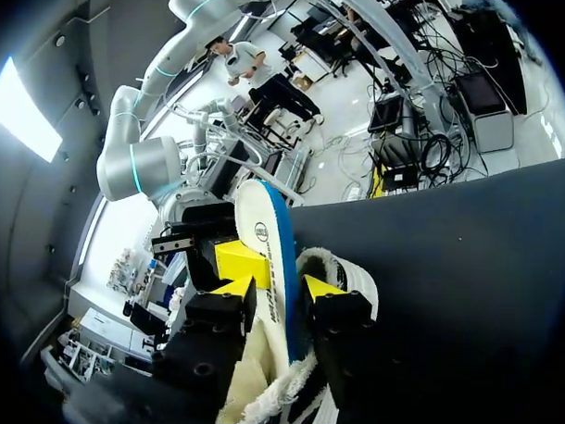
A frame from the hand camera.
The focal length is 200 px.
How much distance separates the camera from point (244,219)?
Roughly 0.13 m
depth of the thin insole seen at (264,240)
Roughly 0.11 m
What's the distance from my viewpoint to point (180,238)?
Roughly 0.17 m
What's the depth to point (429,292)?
Roughly 0.10 m
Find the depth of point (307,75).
Roughly 3.36 m
